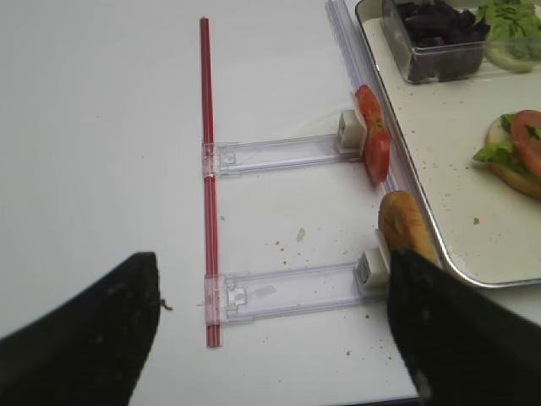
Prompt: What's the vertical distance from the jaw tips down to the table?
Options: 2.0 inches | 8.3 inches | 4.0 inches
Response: 8.3 inches

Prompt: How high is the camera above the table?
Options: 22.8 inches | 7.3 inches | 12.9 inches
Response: 12.9 inches

